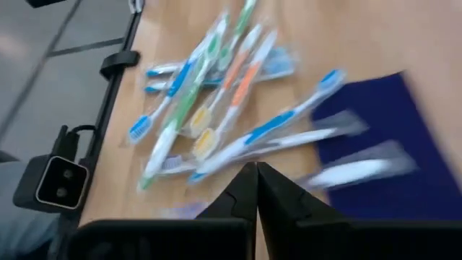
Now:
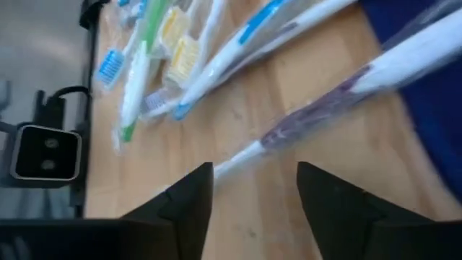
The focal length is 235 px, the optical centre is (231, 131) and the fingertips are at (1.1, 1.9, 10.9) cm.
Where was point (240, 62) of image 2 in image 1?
[241, 155]
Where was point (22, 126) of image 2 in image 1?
[53, 156]
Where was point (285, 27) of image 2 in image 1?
[272, 142]
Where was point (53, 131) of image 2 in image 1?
[72, 163]
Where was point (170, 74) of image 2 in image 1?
[194, 151]
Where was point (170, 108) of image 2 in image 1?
[183, 171]
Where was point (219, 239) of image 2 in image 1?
out of view
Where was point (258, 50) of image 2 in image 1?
[252, 151]
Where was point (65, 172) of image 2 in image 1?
[71, 201]
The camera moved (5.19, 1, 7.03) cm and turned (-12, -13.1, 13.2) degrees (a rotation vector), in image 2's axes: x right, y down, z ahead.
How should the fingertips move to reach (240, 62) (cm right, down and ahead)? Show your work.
Match in image 1: (241, 155)
Lens distortion: small
With the camera's turn undone = (241, 155) rotated by (12, 13.1, -13.2) degrees = (296, 96)
Disparity in x = 296 - 240 = 56 px
Pixels from centre = 296 - 231 = 65 px
Depth = (focal length × move right - pixels from centre × move ahead) / disparity = (235 × 5.19 - 65 × 7.03) / 56 = (1219.65 - 456.95) / 56 = 762.7 / 56 = 13.6 cm
Right of the camera = (x - centre x) × depth / focal length = (240 - 231) × 13.6 / 235 = 0.5 cm
Down from the camera = (y - centre y) × depth / focal length = (62 - 131) × 13.6 / 235 = -4.0 cm
From the fingertips = (right, down, depth) - fingertips = (0.5, -4.0, 13.6) - (1.1, 1.9, 10.9) = (-0.6, -5.9, 2.7) cm
Between the fingers? no
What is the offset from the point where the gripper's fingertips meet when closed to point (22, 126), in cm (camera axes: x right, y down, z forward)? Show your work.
Match in image 1: (53, 156)
Lens distortion: small
With the camera's turn undone = (53, 156) rotated by (12, 13.1, -13.2) degrees = (131, 136)
Disparity in x = 131 - 22 = 109 px
Pixels from centre = 131 - 231 = -100 px
Depth = (focal length × move right - pixels from centre × move ahead) / disparity = (235 × 5.19 - (-100) × 7.03) / 109 = (1219.65 - (-703)) / 109 = 1922.65 / 109 = 17.6 cm
Right of the camera ≈ -15.9 cm
Down from the camera ≈ -0.4 cm
From the fingertips = (right, down, depth) - fingertips = (-15.9, -0.4, 17.6) - (1.1, 1.9, 10.9) = (-17.0, -2.3, 6.7) cm
Between the fingers? no
